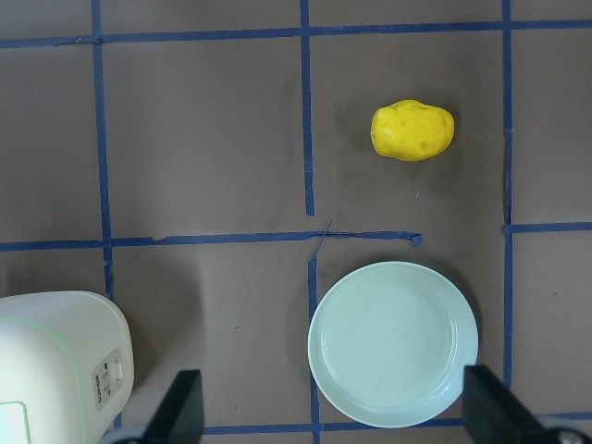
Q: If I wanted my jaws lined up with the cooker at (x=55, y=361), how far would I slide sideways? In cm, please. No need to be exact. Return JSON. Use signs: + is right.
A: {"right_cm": -22}
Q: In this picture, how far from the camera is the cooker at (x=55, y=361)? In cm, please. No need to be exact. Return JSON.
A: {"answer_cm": 36}
